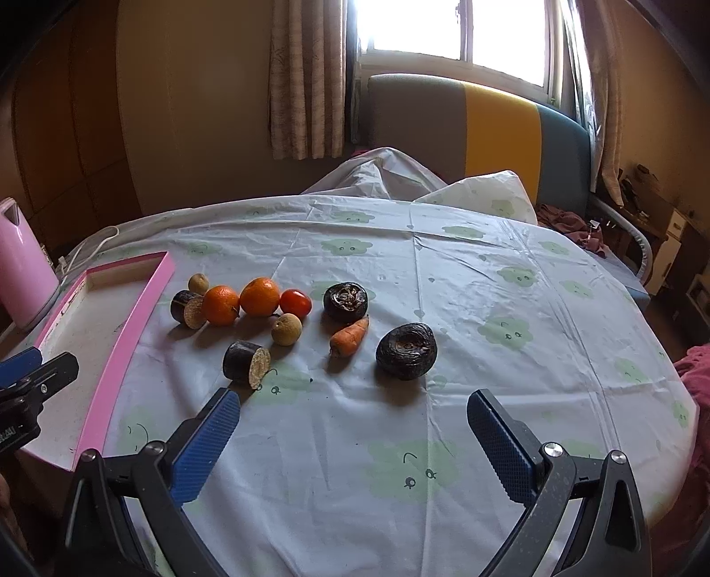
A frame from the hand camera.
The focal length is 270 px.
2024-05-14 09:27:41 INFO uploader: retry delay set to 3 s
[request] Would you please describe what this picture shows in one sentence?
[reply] A table with a pale patterned cloth holds a pink-edged tray and a scattering of fruit and vegetables, with gripper jaws in the foreground and a window behind.
[request] depth of the spot at pixel column 381, row 303
(Unit: mm) Number only.
[reply] 275
[request] How far back from the lens is the spot at pixel column 327, row 314? (Unit: mm) Number only.
[reply] 262
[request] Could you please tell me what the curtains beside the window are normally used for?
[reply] Blocking light and giving privacy
[request] How far off is the spot at pixel column 360, row 95 from whoever took this picture? (Unit: mm) Number only.
[reply] 889
[request] Is it the spot at pixel column 403, row 488 or the point at column 443, row 275 that's farther from the camera?
[reply] point at column 443, row 275
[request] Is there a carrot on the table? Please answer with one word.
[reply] Yes
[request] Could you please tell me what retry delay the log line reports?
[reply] 3 s
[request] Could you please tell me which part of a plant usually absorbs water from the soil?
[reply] The roots
